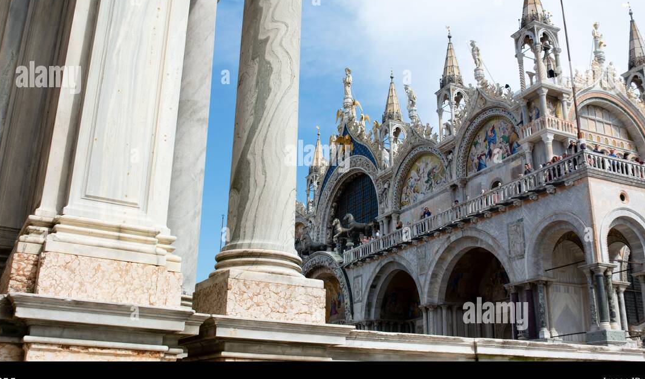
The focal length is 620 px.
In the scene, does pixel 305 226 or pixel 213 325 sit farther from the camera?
pixel 305 226

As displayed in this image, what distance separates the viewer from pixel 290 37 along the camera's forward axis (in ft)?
18.2

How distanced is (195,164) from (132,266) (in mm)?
3415

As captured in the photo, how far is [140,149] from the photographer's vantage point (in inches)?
173

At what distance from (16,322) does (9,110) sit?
2.23 m

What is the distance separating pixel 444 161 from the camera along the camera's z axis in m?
26.6

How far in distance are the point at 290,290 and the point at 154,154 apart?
1.44 m

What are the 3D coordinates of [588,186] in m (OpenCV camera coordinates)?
(7.50, -0.08, 17.69)

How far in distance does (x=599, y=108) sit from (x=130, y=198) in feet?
75.8

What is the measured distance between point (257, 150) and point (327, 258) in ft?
85.0

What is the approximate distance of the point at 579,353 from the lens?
24.0ft

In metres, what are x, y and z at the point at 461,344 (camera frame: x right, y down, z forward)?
(1.29, 1.43, 5.80)

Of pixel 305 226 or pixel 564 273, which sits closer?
pixel 564 273

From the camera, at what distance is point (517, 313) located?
63.9ft

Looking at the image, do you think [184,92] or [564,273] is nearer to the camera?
[184,92]

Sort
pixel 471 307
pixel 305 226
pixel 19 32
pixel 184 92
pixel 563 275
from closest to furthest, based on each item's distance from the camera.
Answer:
pixel 19 32, pixel 184 92, pixel 563 275, pixel 471 307, pixel 305 226

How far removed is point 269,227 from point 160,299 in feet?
3.93

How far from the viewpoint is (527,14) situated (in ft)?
77.0

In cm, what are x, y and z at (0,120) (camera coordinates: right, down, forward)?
(-271, -58, 523)

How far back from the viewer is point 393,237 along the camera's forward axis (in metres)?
26.1

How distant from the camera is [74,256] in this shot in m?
3.91

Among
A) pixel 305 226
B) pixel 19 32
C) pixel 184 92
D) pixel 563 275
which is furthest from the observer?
pixel 305 226
